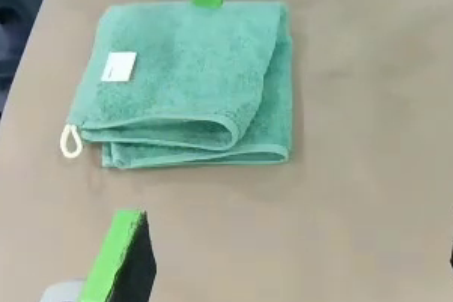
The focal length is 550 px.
The green towel is roughly 20.3 centimeters across.
The camera depth at the green towel is 48.0 centimeters.
